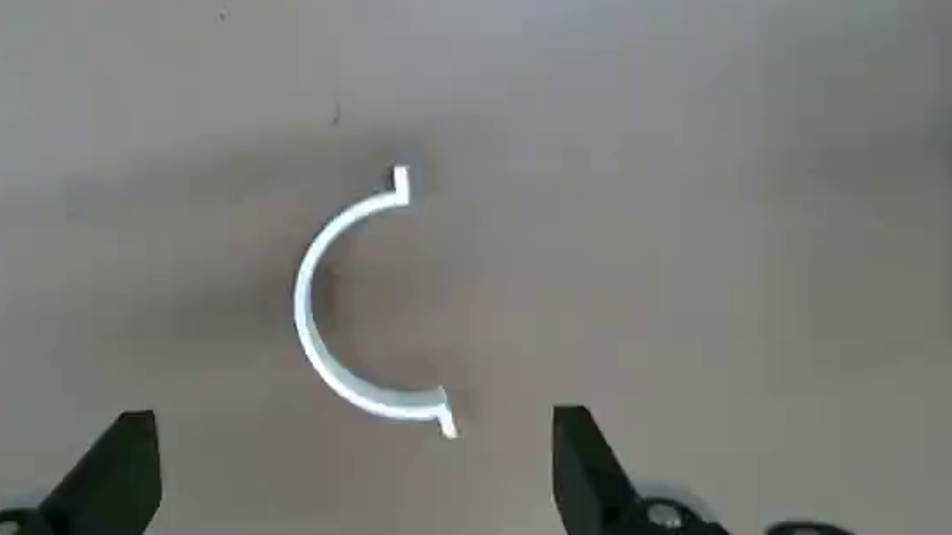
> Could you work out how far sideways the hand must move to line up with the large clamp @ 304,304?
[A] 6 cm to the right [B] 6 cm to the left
B
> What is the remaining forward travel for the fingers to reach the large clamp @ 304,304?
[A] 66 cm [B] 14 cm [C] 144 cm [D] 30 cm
D
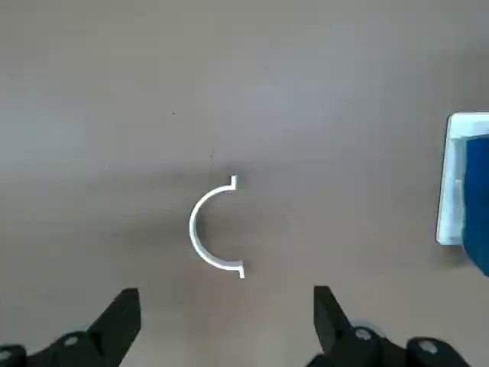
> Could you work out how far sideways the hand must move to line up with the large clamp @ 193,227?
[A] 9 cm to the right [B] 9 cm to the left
B
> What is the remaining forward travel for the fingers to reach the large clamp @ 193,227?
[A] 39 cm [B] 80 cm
A
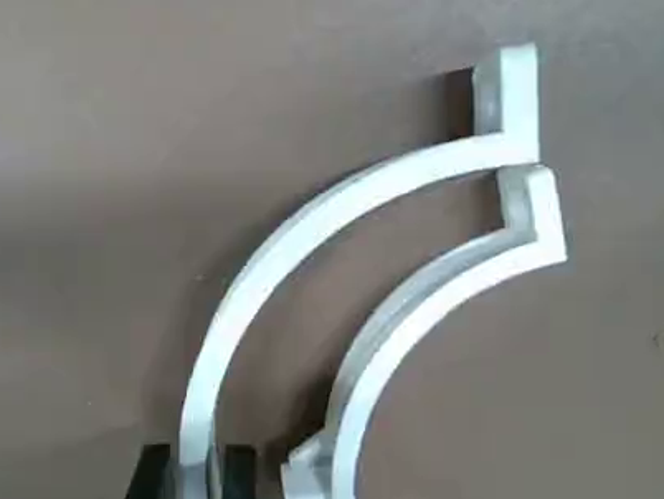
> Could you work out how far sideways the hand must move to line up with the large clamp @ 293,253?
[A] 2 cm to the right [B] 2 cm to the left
A
